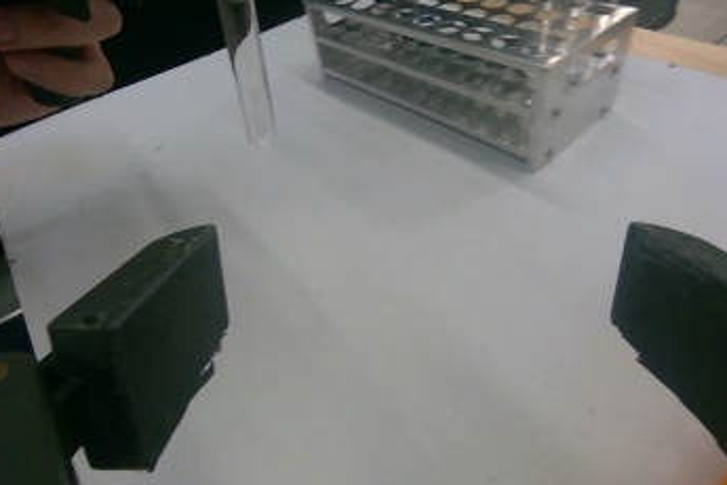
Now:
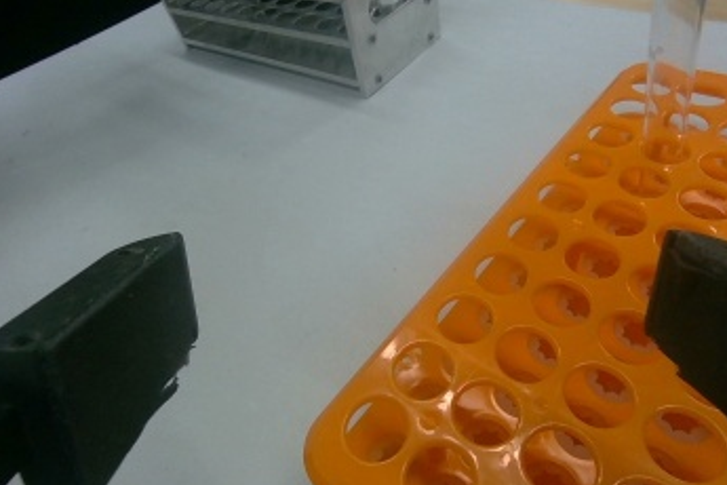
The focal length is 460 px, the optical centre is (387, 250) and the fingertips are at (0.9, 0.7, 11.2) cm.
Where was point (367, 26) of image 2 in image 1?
[556, 99]
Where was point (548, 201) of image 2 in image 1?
out of view
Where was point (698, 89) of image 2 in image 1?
out of view
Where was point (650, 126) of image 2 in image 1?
out of view
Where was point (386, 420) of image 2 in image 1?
out of view
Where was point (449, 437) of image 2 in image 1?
out of view
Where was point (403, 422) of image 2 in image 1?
out of view
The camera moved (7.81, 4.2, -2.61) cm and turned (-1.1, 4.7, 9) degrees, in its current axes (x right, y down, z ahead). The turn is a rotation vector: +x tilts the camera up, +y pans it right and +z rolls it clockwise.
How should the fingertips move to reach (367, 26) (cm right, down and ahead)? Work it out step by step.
Match in image 1: (556, 99)
Lens distortion: small
With the camera's turn undone = (556, 99) rotated by (1.1, -4.7, -9) degrees = (490, 72)
Shift in x = 490 - 367 = 123 px
Pixels from centre = 490 - 387 = 103 px
Depth = (focal length · move right - pixels from centre · move ahead) / shift = (460 · 7.81 - 103 · (-2.61)) / 123 = (3592.6 - (-268.83)) / 123 = 3861.43 / 123 = 31.4 cm
Right of the camera = (x - centre x) · depth / focal length = (367 - 387) · 31.4 / 460 = -1.4 cm
Down from the camera = (y - centre y) · depth / focal length = (26 - 250) · 31.4 / 460 = -15.3 cm
From the fingertips = (right, down, depth) - fingertips = (-1.4, -15.3, 31.4) - (0.9, 0.7, 11.2) = (-2.3, -16.0, 20.2) cm
Between the fingers? no
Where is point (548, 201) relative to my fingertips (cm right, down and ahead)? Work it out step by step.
Match in image 1: out of view, so can't triangulate
Estimated depth ≈ 18.0 cm
Right of the camera = (x - centre x) · depth / focal length = (548 - 387) · 18.0 / 460 = 6.3 cm
Down from the camera = (y - centre y) · depth / focal length = (201 - 250) · 18.0 / 460 = -1.9 cm
From the fingertips = (right, down, depth) - fingertips = (6.3, -1.9, 18.0) - (0.9, 0.7, 11.2) = (5.4, -2.6, 6.8) cm
Between the fingers? no
